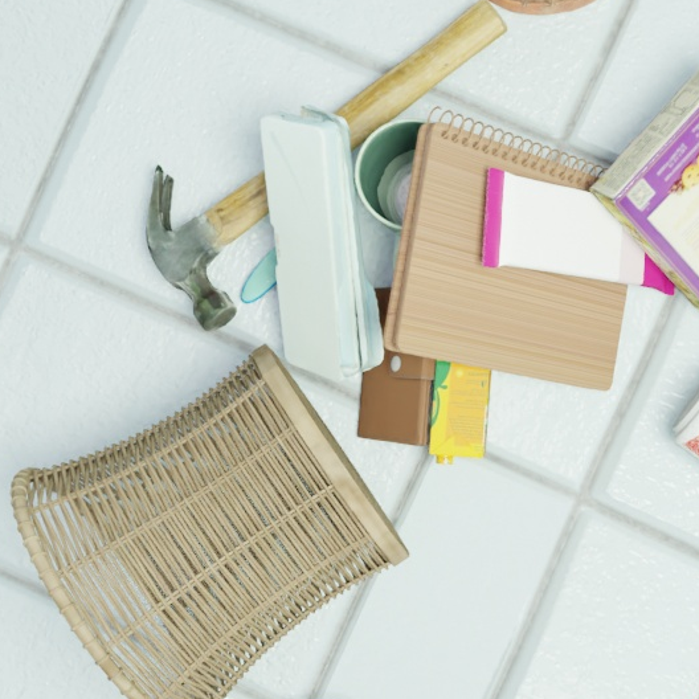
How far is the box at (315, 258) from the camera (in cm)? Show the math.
Edge pixels: (301, 109), (339, 377)
Physical span ~ 19.9 cm
Span in pixels = sqrt((339 - 301)**2 + (377 - 109)**2) = 271 px
Focal length ~ 1210 px
Distance from the camera = focal length * physical span / span in pixels = 1210 * 19.9 / 271 = 88.9 cm
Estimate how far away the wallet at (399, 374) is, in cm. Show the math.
Edge pixels: (389, 288), (374, 439)
Physical span ~ 11.7 cm
Span in pixels = sqrt((389 - 374)**2 + (439 - 288)**2) = 152 px
Distance from the camera = focal length * physical span / span in pixels = 1210 * 11.7 / 152 = 93.1 cm
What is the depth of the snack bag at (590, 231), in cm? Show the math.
Edge pixels: (481, 255), (674, 286)
Physical span ~ 14.4 cm
Span in pixels = sqrt((674 - 481)**2 + (286 - 255)**2) = 195 px
Distance from the camera = focal length * physical span / span in pixels = 1210 * 14.4 / 195 = 89.4 cm
